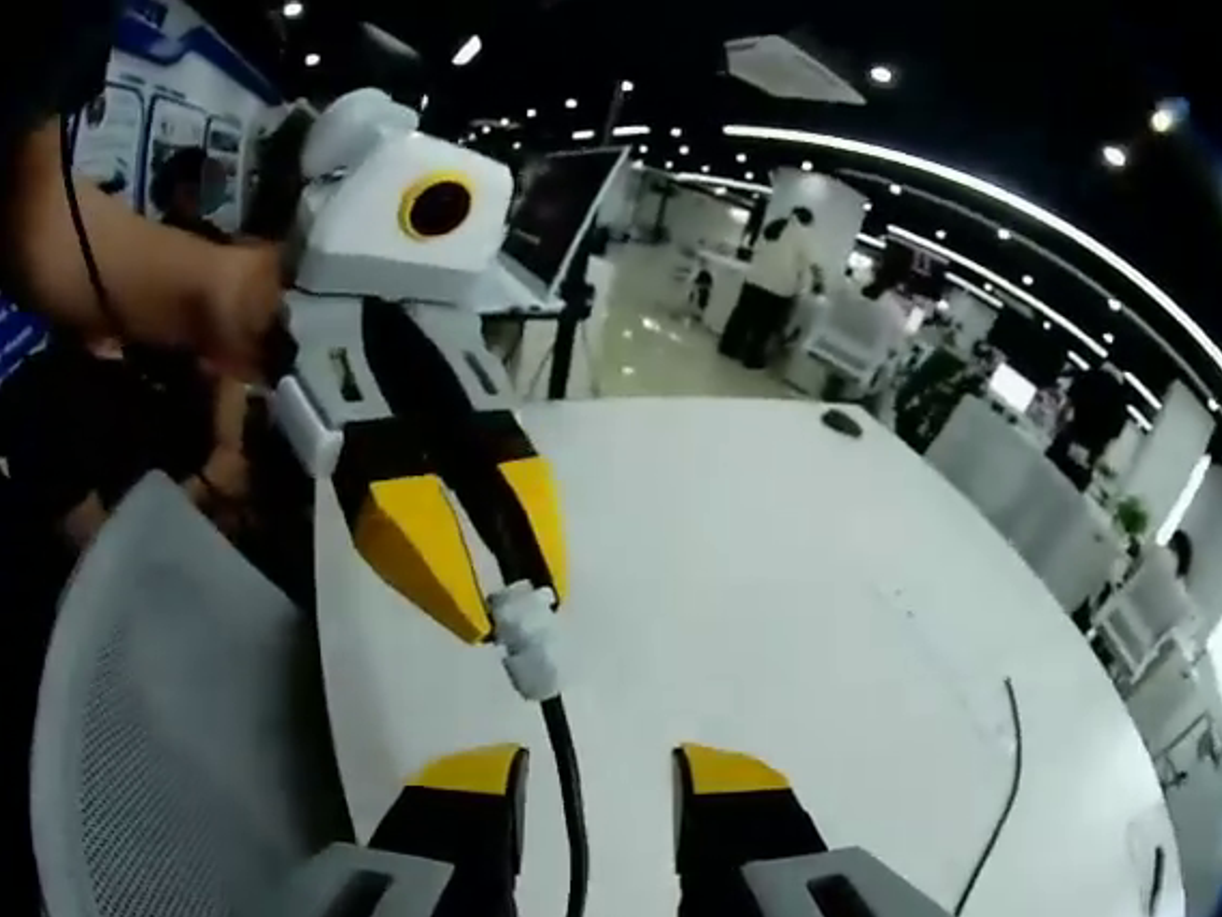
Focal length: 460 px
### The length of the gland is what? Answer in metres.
0.034 metres

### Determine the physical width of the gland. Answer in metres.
0.016 metres

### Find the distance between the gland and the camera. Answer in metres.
0.119 metres

